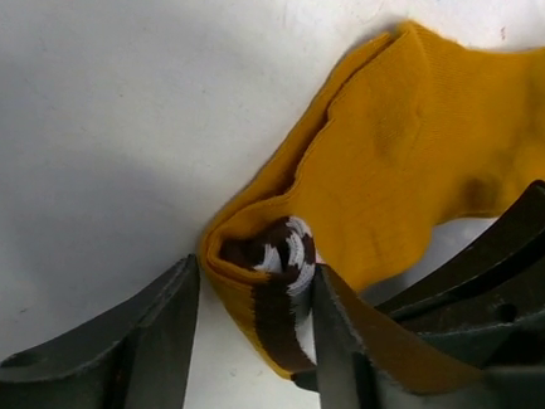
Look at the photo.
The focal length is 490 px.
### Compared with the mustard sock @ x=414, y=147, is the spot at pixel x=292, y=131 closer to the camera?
Yes.

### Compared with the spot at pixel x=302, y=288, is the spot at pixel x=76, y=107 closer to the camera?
Yes.

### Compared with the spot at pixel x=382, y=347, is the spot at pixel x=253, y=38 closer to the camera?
No.

